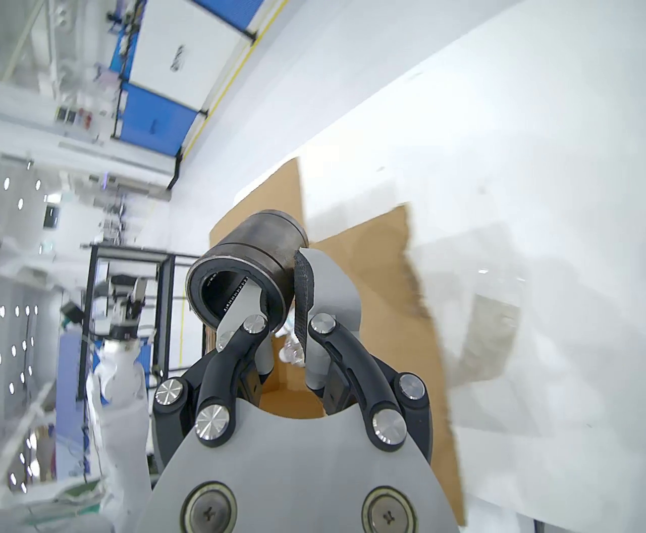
In terms of distance to the camera, between the spot at 229,48 and the spot at 453,15 the larger belongs to the spot at 229,48.
Along the camera's viewing axis, the spot at 505,128 is 274 mm out.
From the viewpoint of this photo, the spot at 423,202 is 345 mm away.
Seen from the camera, the spot at 234,152 lies at a depth of 2659 mm.
